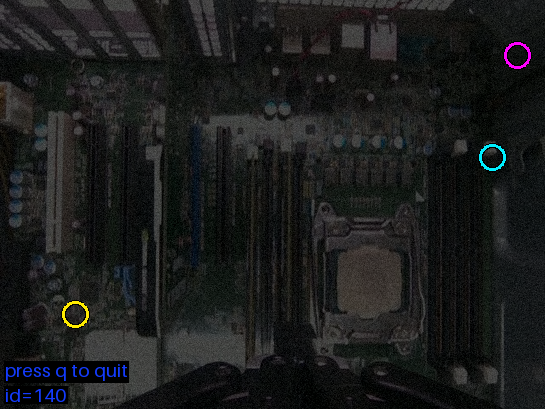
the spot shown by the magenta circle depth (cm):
19.7
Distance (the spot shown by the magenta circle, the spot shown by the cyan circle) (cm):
6.2
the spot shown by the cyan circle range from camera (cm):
22.3
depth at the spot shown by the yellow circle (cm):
21.6
